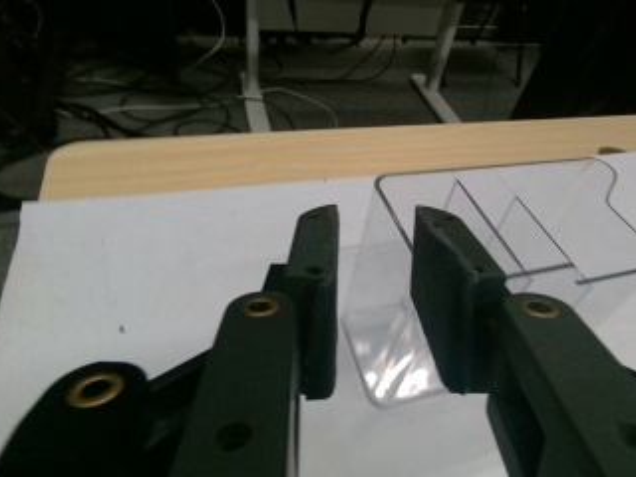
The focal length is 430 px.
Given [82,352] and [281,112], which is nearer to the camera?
[82,352]

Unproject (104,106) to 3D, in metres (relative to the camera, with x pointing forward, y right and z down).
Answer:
(1.502, -0.723, -0.450)

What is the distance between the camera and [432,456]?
20.0 centimetres

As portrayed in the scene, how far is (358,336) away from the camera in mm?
229

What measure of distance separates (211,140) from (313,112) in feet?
4.248

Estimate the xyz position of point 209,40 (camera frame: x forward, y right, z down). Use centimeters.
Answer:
(169.9, -42.0, -77.2)

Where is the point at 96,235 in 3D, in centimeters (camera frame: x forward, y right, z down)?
(27.4, -13.6, -0.2)

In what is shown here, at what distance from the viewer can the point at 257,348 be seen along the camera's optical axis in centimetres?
6.4

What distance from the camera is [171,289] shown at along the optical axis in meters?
0.252

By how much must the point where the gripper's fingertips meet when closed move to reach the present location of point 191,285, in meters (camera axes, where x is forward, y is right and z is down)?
(0.143, -0.091, 0.021)

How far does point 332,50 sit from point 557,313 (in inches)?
84.07

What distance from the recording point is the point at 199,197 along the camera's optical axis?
307 millimetres

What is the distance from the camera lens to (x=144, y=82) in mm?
1630

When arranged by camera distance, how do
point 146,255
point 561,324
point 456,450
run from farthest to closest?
point 146,255 > point 456,450 > point 561,324

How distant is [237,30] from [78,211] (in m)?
1.564

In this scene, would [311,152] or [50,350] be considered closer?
[50,350]

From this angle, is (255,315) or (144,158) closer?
(255,315)

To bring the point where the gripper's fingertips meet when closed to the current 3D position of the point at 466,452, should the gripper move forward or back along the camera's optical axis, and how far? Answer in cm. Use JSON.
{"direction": "forward", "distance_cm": 9.0}

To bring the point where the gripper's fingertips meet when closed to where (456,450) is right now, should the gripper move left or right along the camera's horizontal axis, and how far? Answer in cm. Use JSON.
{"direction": "right", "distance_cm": 4.9}

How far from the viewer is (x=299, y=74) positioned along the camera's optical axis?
1.810 meters

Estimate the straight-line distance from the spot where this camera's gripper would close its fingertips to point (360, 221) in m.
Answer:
0.196

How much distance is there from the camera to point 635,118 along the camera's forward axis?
0.521 metres

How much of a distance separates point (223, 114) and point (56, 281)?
4.575 ft

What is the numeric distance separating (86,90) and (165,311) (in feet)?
5.235

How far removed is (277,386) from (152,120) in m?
1.577

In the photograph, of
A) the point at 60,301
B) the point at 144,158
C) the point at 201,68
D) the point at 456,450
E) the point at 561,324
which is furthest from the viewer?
the point at 201,68

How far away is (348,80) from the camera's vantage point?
1.826m
